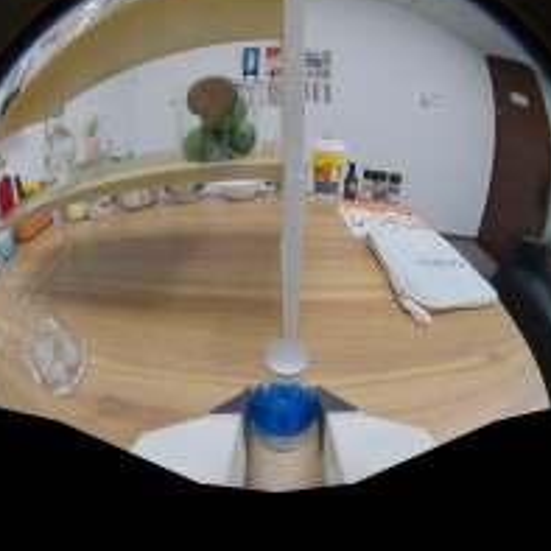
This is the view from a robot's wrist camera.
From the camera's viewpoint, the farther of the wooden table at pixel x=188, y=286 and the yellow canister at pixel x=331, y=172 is the yellow canister.
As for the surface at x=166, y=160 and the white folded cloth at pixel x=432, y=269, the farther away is the white folded cloth at pixel x=432, y=269.
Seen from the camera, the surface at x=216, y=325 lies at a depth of 10 inches.
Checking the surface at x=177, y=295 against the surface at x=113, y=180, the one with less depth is the surface at x=113, y=180.
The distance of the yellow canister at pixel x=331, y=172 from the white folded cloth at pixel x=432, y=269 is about 14 inches.
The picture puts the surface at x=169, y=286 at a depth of 12 inches.
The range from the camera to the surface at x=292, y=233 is 6 inches.
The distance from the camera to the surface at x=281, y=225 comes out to 18 inches.
